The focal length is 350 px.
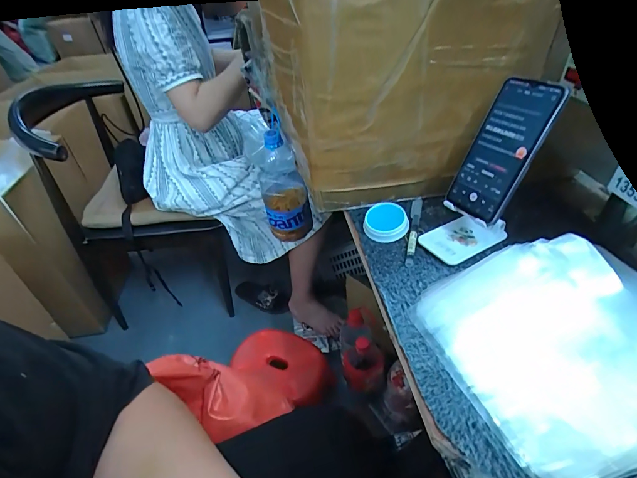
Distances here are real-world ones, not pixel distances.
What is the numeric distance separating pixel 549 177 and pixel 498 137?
0.369 ft

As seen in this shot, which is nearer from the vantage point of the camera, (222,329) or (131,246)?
(131,246)

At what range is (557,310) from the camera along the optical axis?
0.355m

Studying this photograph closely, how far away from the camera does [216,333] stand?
126.5 cm

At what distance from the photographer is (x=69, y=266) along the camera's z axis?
1.052 meters

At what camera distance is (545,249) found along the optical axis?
38.7cm

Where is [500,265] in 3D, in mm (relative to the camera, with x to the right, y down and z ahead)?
(198, 29, 387)

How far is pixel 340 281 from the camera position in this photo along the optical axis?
1281 millimetres

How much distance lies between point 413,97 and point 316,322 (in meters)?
0.834

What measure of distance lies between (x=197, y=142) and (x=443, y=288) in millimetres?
801

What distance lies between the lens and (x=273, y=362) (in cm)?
95.3

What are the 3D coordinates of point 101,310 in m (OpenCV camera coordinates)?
(-0.697, 0.228, 1.138)

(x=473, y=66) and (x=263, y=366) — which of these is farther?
(x=263, y=366)

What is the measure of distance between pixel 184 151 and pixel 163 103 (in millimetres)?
129

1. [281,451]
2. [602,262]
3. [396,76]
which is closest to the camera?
[602,262]

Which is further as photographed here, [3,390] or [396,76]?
[396,76]

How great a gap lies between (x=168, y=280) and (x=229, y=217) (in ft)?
1.006

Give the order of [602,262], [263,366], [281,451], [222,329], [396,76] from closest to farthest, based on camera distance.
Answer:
[602,262] < [396,76] < [281,451] < [263,366] < [222,329]

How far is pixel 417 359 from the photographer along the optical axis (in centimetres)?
35.7

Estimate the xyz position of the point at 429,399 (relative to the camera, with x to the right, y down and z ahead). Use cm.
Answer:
(10.2, 14.7, 32.5)

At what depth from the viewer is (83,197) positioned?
3.842 ft

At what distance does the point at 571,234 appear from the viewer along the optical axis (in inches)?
15.56

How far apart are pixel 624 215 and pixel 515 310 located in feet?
0.666
